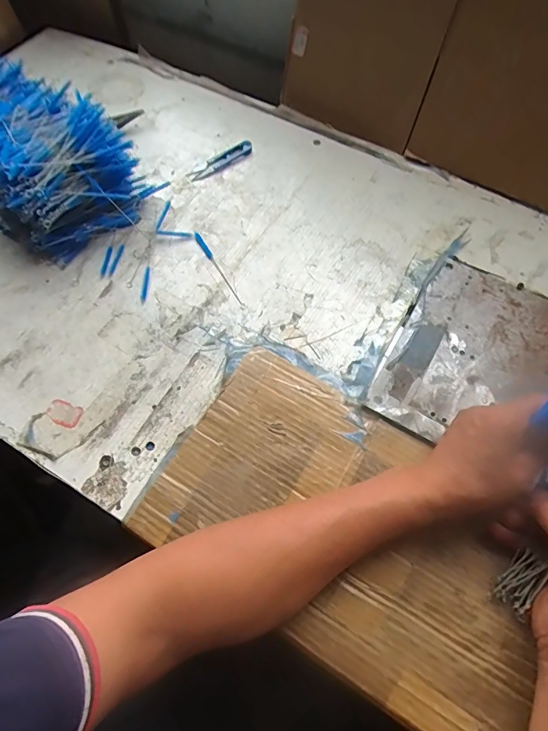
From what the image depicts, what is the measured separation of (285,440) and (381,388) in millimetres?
113

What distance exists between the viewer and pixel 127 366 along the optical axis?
1.517 feet

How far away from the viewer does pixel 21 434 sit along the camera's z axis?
0.429 m

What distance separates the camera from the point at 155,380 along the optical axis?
1.495 ft

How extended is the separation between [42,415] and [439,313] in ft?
1.457

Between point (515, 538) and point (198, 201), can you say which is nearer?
point (515, 538)

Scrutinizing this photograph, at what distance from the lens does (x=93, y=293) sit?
50.7cm

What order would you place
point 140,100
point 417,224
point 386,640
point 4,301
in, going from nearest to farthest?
point 386,640
point 4,301
point 417,224
point 140,100

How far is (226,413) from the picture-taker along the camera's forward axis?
0.435m

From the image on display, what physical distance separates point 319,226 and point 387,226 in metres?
0.090

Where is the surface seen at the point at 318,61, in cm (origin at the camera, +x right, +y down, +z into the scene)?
(6.7, -45.2, 63.4)

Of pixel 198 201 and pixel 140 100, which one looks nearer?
pixel 198 201

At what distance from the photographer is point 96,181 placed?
19.66 inches

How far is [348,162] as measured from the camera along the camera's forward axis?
0.614 metres

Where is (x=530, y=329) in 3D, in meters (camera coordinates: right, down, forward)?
(0.286, -0.040, 0.474)

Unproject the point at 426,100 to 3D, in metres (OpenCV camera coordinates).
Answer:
(0.207, -0.360, 0.579)

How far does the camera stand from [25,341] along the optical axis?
47.3 cm

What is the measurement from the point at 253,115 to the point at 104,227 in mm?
313

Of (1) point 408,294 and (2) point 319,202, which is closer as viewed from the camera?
(1) point 408,294

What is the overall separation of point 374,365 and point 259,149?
0.379 metres

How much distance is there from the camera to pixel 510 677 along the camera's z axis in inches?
13.40

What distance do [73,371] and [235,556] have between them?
0.895 feet

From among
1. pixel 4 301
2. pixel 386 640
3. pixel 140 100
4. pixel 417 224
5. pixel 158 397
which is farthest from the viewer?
pixel 140 100
